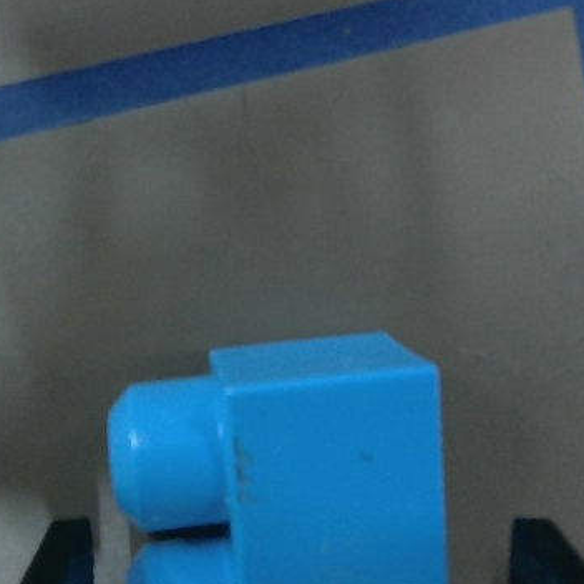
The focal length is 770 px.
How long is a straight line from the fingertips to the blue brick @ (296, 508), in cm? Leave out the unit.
3

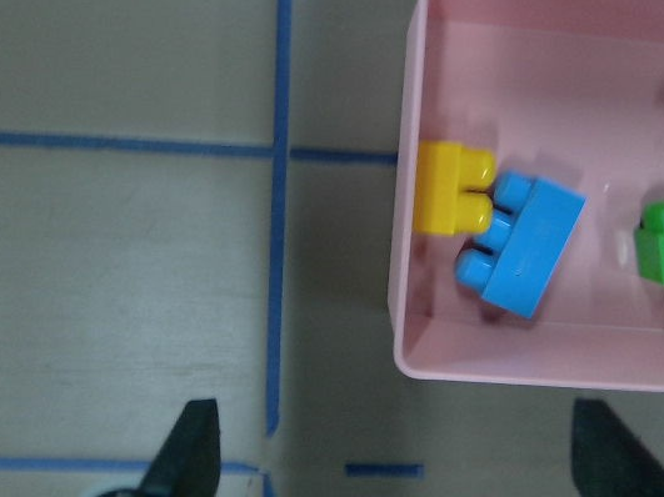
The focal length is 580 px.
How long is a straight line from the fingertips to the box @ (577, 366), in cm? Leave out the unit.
24

